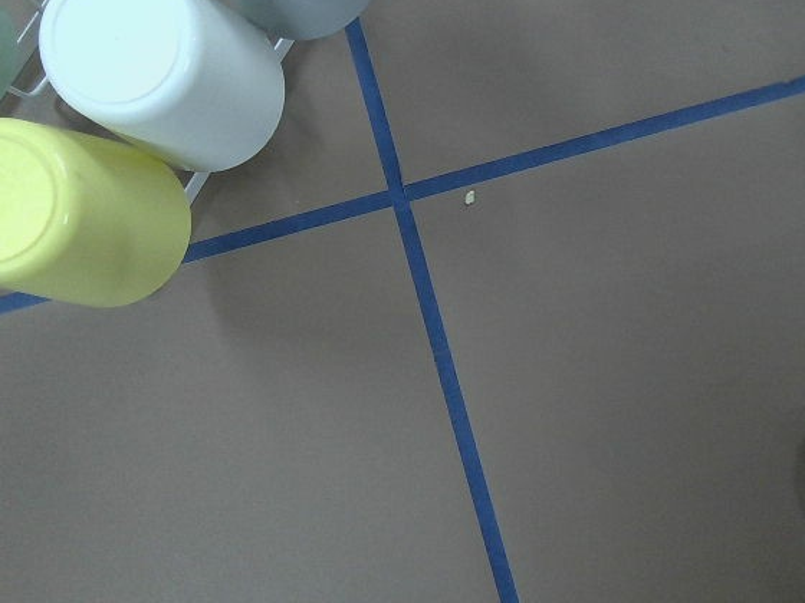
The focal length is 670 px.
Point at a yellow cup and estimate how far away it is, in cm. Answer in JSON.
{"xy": [94, 211], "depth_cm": 24.1}
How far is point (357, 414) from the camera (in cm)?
38.1
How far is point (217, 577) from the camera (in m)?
0.377
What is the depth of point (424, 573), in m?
0.378
